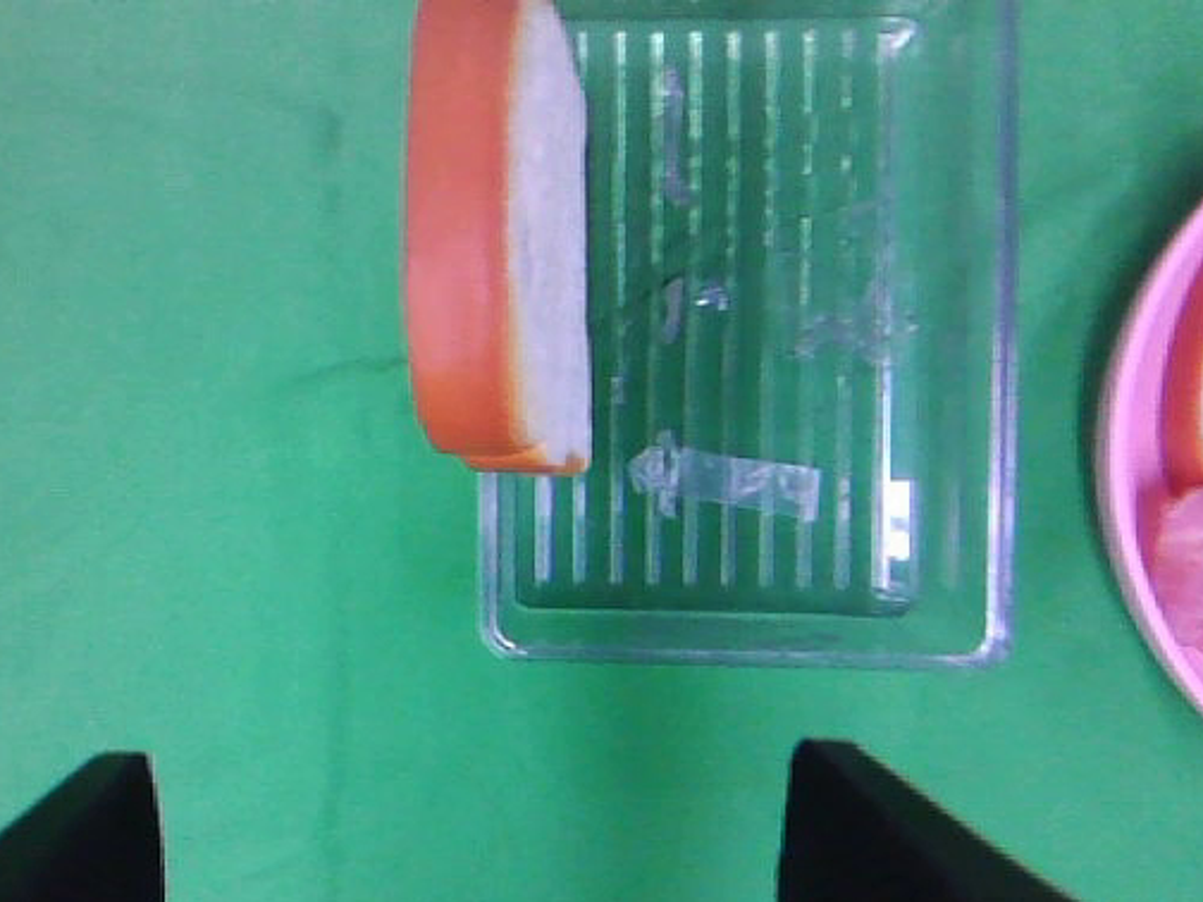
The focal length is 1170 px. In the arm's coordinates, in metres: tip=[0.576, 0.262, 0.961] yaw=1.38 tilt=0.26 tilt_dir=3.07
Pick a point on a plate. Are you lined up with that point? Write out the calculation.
Plate: at (1130, 471)
Going straight down, the gripper lands at: (473, 544)
Gap right in the picture ≈ 0.178 m
Gap up in the picture ≈ 0.027 m
Picture right, in the arm's axes = (cos(yaw), sin(yaw)) = (cos(1.38), sin(1.38)) = (0.190, 0.982)
Picture up, in the arm's axes = (-sin(yaw), cos(yaw)) = (-0.982, 0.190)
Move = gap right · picture right + gap up · picture up = 0.178 · (0.190, 0.982) + 0.027 · (-0.982, 0.190) = (0.007, 0.180) m
Target = tip + move = (0.576, 0.262) + (0.007, 0.180) = (0.583, 0.442) m
Distance to move = √(0.007² + 0.180²) = 0.180 m
Lined up (within 0.02 m)? 0.180 ≥ 0.02, so no
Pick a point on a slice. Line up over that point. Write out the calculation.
Slice: at (1199, 394)
Going straight down, the gripper lands at: (473, 544)
Gap right in the picture ≈ 0.194 m
Gap up in the picture ≈ 0.048 m
Picture right, in the arm's axes = (cos(yaw), sin(yaw)) = (cos(1.38), sin(1.38)) = (0.190, 0.982)
Picture up, in the arm's axes = (-sin(yaw), cos(yaw)) = (-0.982, 0.190)
Move = gap right · picture right + gap up · picture up = 0.194 · (0.190, 0.982) + 0.048 · (-0.982, 0.190) = (-0.010, 0.200) m
Target = tip + move = (0.576, 0.262) + (-0.010, 0.200) = (0.566, 0.462) m
Distance to move = √((-0.010)² + 0.200²) = 0.200 m
Lined up already (within 0.02 m)? 0.200 ≥ 0.02, so no
